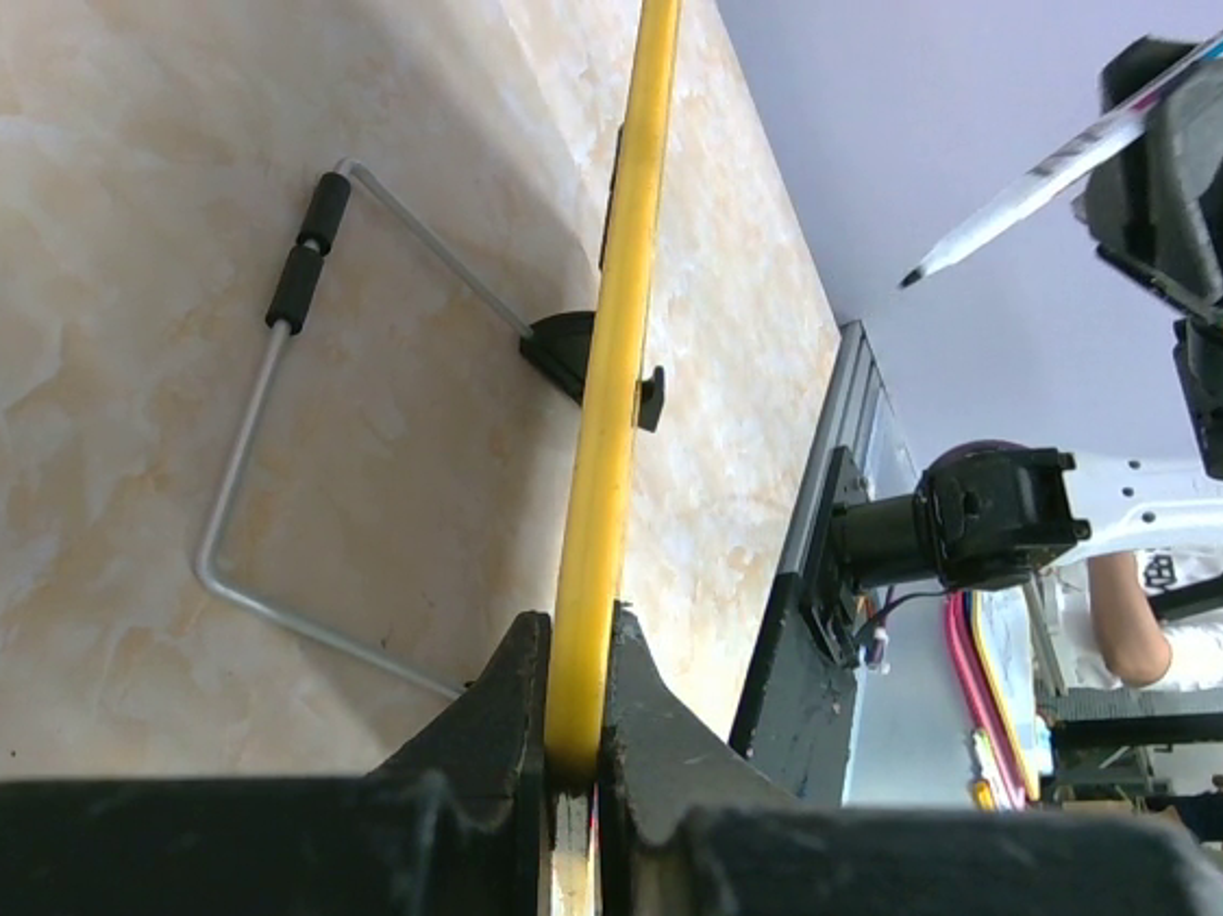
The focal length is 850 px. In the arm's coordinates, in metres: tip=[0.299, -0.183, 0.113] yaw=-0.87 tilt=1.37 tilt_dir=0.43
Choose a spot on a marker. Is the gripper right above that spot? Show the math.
Marker: pixel (1117, 129)
Where the gripper would land: (244, 691)
Gap right in the picture ~ 0.117 m
Gap up in the picture ~ 0.148 m
Picture right, in the arm's axes = (cos(yaw), sin(yaw)) = (cos(-0.87), sin(-0.87)) = (0.645, -0.764)
Picture up, in the arm's axes = (-sin(yaw), cos(yaw)) = (0.764, 0.645)
Move = gap right * picture right + gap up * picture up = 0.117 * (0.645, -0.764) + 0.148 * (0.764, 0.645) = (0.189, 0.006) m
Goal = tip + move = (0.299, -0.183) + (0.189, 0.006) = (0.488, -0.177) m
Length of the move = sqrt(0.189**2 + 0.006**2) = 0.189 m
Lined up (within 0.02 m)? 0.189 >= 0.02, so no
